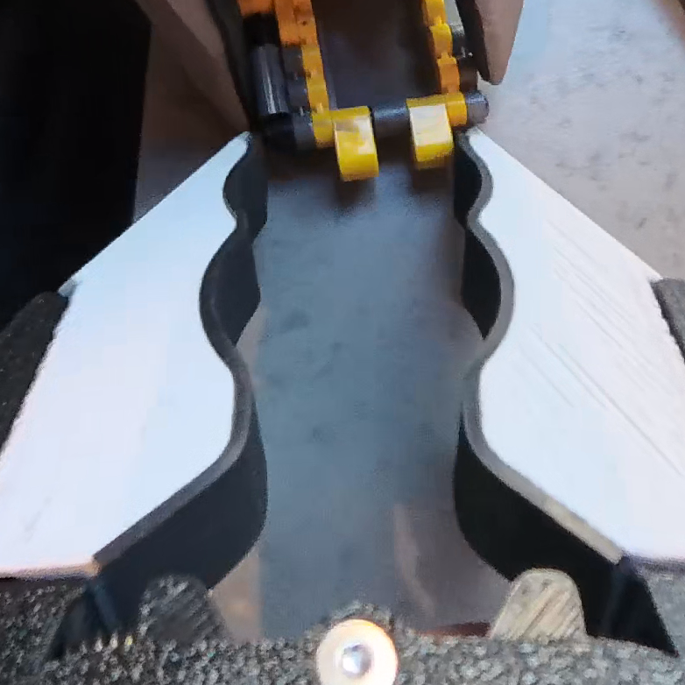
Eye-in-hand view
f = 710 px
Can you estimate how far the surface at (596, 107) is from the surface at (332, 65), in inches? Just the number.
2.3
Report the depth value at the surface at (59, 374). Report lengths in inches. Just the number.
3.3
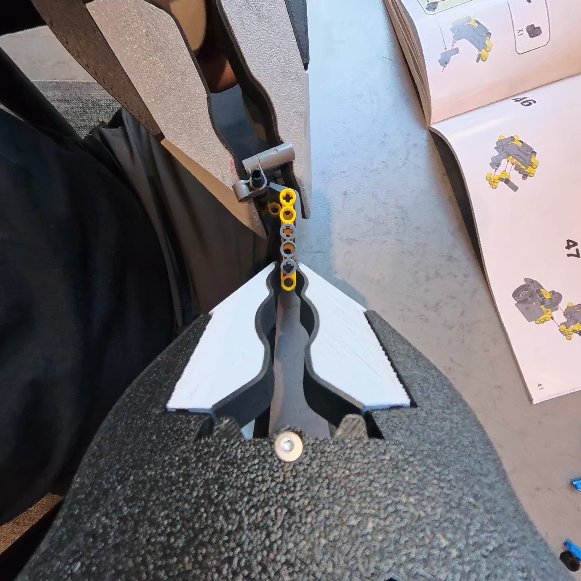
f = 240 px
Can you estimate how far the surface at (450, 448) is from the surface at (374, 174), in inches? Just the number.
6.0
Report the depth value at the surface at (374, 174). Report lengths in inches. Just the number.
6.2
